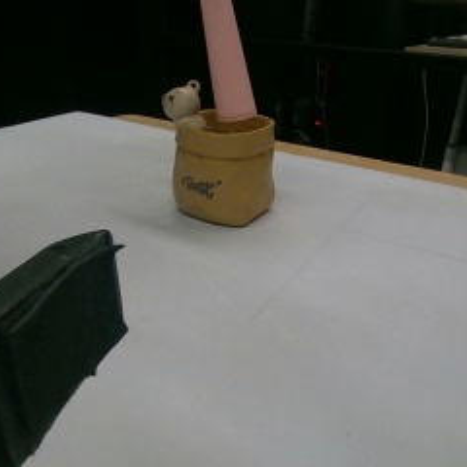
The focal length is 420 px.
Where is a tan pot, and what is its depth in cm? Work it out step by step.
Location: (220, 179)
Edges: (174, 168), (271, 168)
Apparent size = 271 - 174 = 97 px
Actual size ≈ 7.7 cm
Depth = focal length · actual size / apparent size = 420 · 7.7 / 97 = 33.3 cm
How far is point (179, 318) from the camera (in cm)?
24.0
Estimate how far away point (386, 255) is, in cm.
30.6
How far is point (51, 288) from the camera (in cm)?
6.5
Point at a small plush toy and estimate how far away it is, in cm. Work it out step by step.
Location: (181, 100)
Edges: (179, 88), (185, 125)
Apparent size = √((185 - 179)² + (125 - 88)²) = 37 px
Actual size ≈ 2.6 cm
Depth = focal length · actual size / apparent size = 420 · 2.6 / 37 = 29.5 cm
